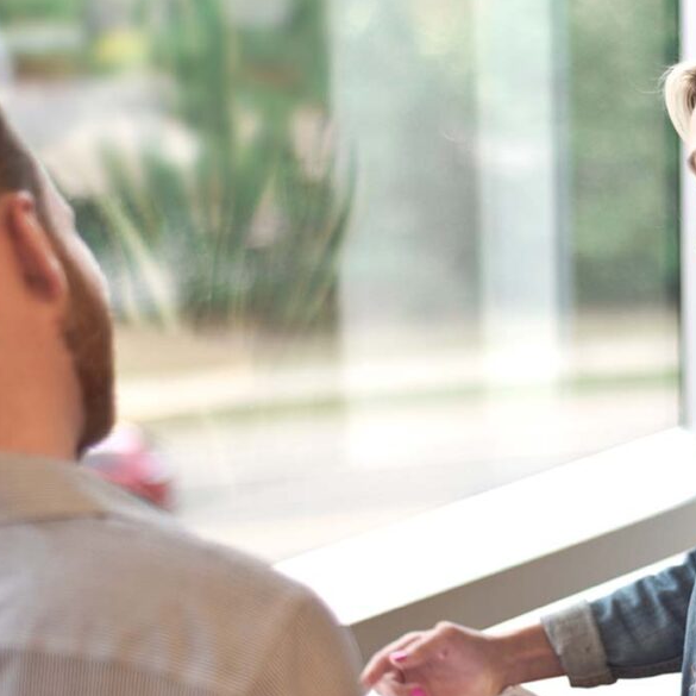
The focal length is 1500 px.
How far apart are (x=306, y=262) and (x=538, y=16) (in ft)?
2.13

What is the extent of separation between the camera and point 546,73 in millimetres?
2523

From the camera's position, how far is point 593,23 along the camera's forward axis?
2.57 m

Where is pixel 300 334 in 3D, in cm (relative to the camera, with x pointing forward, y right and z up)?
(219, -7, 2)

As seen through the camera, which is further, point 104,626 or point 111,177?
point 111,177

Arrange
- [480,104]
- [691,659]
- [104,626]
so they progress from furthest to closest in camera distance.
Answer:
1. [480,104]
2. [691,659]
3. [104,626]

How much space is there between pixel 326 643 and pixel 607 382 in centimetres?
188

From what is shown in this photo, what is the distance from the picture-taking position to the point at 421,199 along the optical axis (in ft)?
7.66

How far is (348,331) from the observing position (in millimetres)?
2241

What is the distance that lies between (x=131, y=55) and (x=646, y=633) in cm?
96

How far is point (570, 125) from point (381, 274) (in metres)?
0.51

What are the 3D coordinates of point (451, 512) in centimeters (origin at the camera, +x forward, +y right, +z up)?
(240, 17, -26)

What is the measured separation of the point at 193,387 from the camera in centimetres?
206

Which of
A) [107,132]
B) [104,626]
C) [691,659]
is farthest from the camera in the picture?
[107,132]

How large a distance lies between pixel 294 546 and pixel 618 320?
81 cm

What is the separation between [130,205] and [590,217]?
3.19 ft

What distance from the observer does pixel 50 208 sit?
2.91ft

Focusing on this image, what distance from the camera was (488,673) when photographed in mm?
1754

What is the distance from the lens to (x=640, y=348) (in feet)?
8.81

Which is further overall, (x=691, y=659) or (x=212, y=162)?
(x=212, y=162)

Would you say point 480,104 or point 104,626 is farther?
point 480,104

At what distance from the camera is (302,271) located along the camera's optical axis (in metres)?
2.18

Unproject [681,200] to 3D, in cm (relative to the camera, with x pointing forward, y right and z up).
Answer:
(264, 59, 26)
